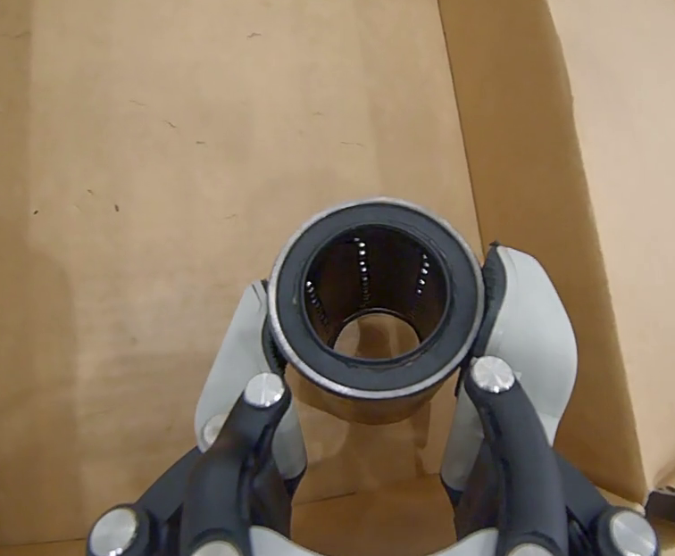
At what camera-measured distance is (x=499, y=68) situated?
0.171 metres

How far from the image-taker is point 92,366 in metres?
0.167

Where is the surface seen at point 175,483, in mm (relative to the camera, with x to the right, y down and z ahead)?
(-31, 39, 84)

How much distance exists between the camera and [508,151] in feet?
0.557

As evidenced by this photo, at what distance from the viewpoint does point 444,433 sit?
0.576 feet

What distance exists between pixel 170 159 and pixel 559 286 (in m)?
0.161

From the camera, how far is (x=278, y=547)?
63 mm

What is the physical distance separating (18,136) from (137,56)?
5.6 centimetres

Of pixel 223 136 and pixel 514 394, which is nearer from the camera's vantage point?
pixel 514 394

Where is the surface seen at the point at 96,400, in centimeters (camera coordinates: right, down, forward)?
(-8.8, 4.5, 16.5)

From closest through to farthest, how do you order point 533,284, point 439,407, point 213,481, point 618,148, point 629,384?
point 213,481
point 533,284
point 629,384
point 618,148
point 439,407

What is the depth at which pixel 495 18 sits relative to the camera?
0.170 metres

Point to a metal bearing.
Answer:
(375, 291)

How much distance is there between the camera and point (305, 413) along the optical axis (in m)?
0.172

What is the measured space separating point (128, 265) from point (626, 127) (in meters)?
0.201

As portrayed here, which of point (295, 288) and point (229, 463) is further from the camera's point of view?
point (295, 288)

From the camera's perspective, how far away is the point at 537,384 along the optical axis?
0.292 ft

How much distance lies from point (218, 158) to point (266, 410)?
0.426 feet
